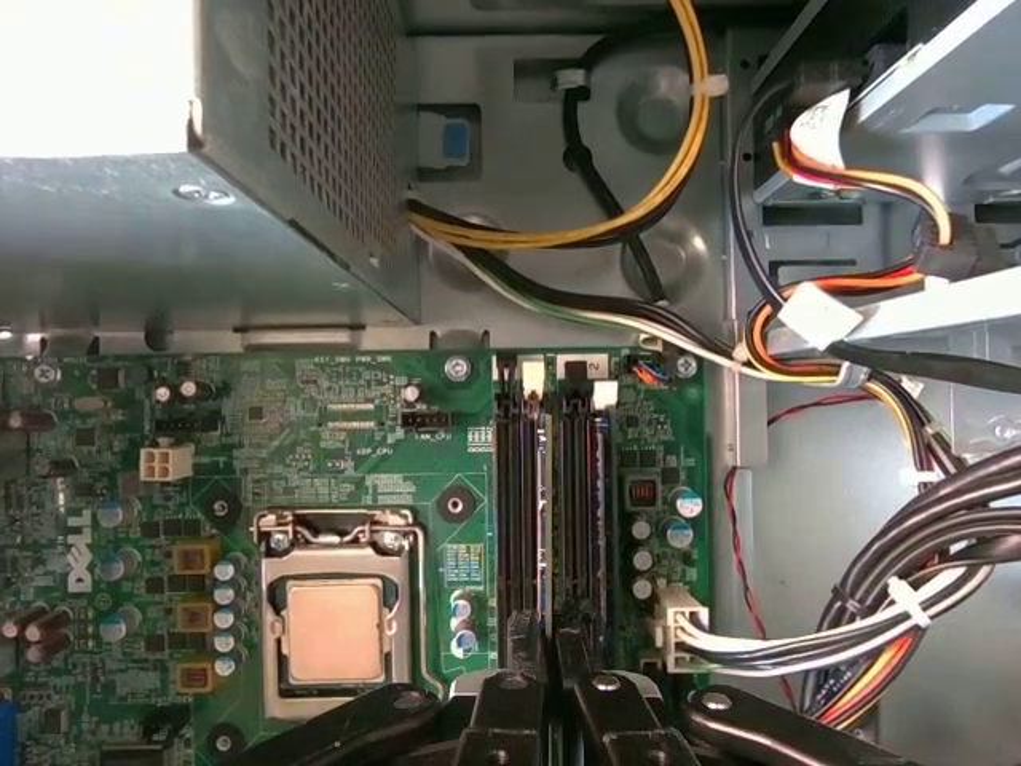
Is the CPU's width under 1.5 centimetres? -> nope
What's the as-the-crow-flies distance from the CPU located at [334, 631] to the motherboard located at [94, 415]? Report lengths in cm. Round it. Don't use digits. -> ten centimetres
